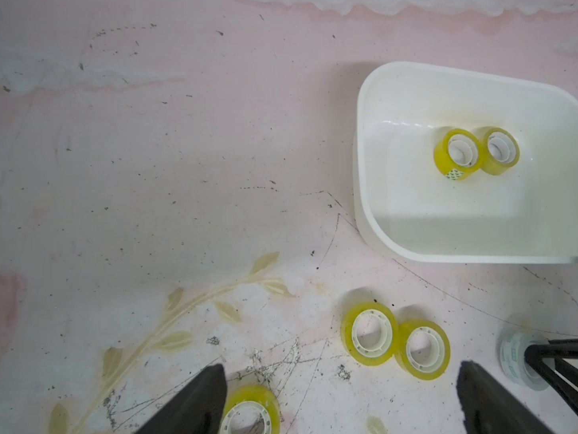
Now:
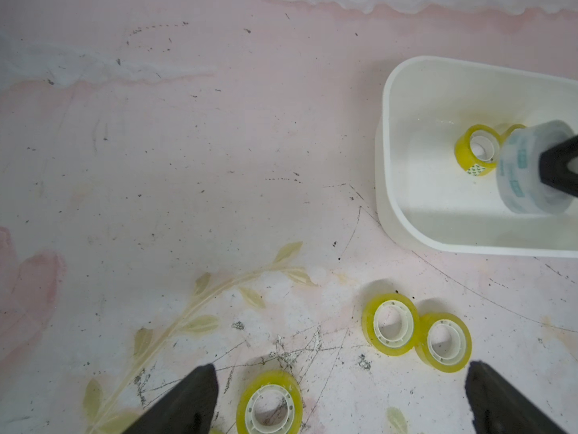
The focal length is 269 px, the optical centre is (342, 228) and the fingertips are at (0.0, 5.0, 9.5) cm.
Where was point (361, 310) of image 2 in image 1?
[340, 320]
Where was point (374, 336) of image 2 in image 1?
[352, 346]
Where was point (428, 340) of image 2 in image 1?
[407, 348]
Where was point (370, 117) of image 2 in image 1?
[348, 122]
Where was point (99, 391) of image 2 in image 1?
[66, 416]
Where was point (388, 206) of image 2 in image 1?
[363, 215]
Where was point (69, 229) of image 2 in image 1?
[30, 246]
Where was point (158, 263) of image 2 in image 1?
[127, 278]
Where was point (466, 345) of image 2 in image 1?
[445, 351]
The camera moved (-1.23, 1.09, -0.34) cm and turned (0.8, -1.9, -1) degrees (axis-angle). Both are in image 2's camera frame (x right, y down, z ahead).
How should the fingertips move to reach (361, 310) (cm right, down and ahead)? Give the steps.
In image 1: (340, 320)
Lens distortion: small
Corrected for the turn = (340, 320) rotated by (-0.8, 1.9, 1) degrees = (347, 324)
Disparity in x = 347 - 361 = -14 px
Pixels from centre = 347 - 342 = 5 px
Depth = (focal length * move right - pixels from centre * move ahead) / disparity = (269 * (-1.23) - 5 * (-0.34)) / (-14) = (-330.87 - (-1.7)) / (-14) = -329.17 / (-14) = 23.5 cm
Right of the camera ≈ 1.7 cm
Down from the camera ≈ 6.7 cm
Offset = (right, down, depth) - fingertips = (1.7, 6.7, 23.5) - (0.0, 5.0, 9.5) = (1.7, 1.7, 14.0) cm
Between the fingers? no
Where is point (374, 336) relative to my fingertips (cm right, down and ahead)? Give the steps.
In image 1: (352, 346)
Lens distortion: small
Corrected for the turn = (352, 346) rotated by (-0.8, 1.9, 1) degrees = (359, 351)
Disparity in x = 359 - 374 = -15 px
Pixels from centre = 359 - 342 = 17 px
Depth = (focal length * move right - pixels from centre * move ahead) / disparity = (269 * (-1.23) - 17 * (-0.34)) / (-15) = (-330.87 - (-5.78)) / (-15) = -325.09 / (-15) = 21.7 cm
Right of the camera ≈ 2.6 cm
Down from the camera ≈ 8.1 cm
Offset = (right, down, depth) - fingertips = (2.6, 8.1, 21.7) - (0.0, 5.0, 9.5) = (2.6, 3.1, 12.2) cm
Between the fingers? no
